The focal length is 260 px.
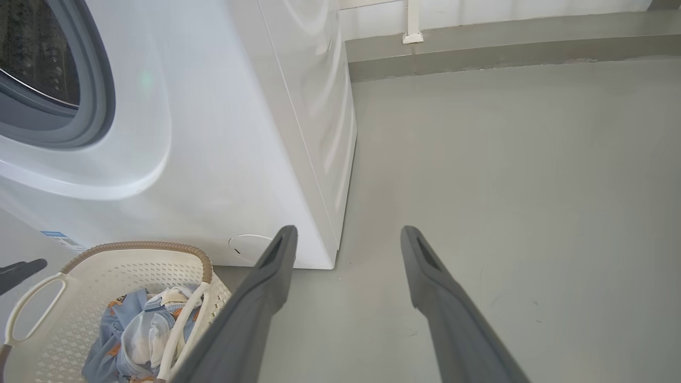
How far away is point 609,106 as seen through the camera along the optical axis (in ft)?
2.03

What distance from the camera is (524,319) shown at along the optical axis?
357 millimetres

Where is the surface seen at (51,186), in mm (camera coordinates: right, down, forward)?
(-421, -4, 366)

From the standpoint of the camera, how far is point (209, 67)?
197 mm

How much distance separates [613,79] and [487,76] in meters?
0.33

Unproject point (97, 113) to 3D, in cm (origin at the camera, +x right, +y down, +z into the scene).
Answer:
(-25.3, -8.0, 26.6)

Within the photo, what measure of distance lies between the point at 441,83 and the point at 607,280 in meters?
0.66

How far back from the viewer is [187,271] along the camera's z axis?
424 millimetres

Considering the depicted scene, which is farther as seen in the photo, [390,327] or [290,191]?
[390,327]

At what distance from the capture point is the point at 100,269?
1.399ft

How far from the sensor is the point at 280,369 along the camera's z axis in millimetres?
372

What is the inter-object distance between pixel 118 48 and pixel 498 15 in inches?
45.18

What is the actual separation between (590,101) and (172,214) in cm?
95.1

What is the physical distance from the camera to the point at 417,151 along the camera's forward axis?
63.2cm

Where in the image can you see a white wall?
[505,11]

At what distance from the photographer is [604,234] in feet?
1.35

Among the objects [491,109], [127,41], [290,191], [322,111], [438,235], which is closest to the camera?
[127,41]

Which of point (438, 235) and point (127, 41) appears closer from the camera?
point (127, 41)
